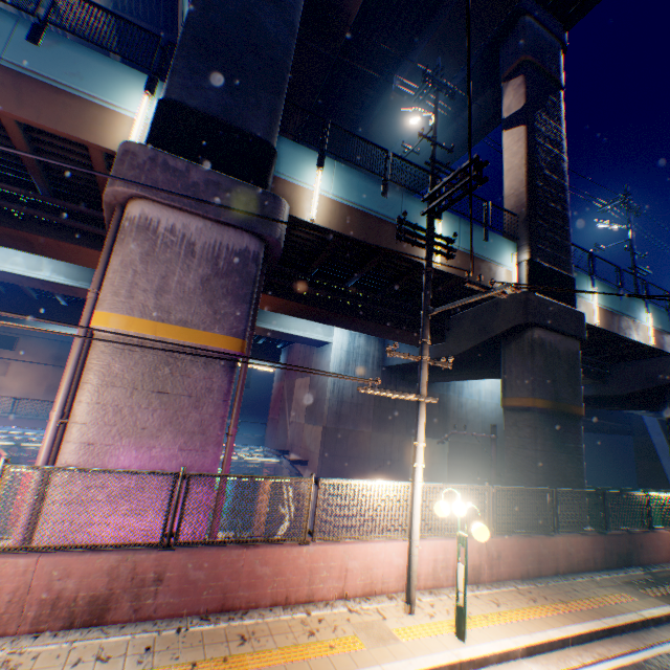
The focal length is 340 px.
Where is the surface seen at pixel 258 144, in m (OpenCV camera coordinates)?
(-2.15, -5.31, 9.36)

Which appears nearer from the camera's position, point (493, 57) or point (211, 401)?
point (211, 401)

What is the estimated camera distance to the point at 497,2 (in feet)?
54.4

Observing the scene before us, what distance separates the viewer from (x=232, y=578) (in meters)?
5.91

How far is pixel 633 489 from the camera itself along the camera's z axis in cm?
3375

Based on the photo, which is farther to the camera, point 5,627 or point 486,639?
point 486,639

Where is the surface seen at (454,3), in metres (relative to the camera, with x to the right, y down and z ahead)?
(6.03, -16.67, 16.86)

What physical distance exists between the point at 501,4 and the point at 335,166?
47.9 feet

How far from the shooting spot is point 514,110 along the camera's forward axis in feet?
54.1

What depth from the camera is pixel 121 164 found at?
25.6 ft

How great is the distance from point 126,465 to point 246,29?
40.1 feet

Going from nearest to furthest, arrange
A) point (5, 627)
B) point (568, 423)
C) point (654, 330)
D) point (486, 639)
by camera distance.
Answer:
point (5, 627) → point (486, 639) → point (568, 423) → point (654, 330)

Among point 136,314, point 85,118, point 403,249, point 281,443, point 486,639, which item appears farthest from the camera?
point 281,443

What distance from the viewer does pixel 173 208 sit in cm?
809

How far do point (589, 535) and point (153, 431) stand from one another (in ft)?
41.3

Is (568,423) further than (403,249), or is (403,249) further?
(568,423)

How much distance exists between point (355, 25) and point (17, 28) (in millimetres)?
18239

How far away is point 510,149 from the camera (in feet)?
53.2

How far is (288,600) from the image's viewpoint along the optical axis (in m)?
6.23

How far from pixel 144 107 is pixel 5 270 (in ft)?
35.5

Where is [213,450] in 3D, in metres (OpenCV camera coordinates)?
(-2.78, 2.64, 7.65)

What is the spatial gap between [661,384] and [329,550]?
75.2ft

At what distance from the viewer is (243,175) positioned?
902 cm
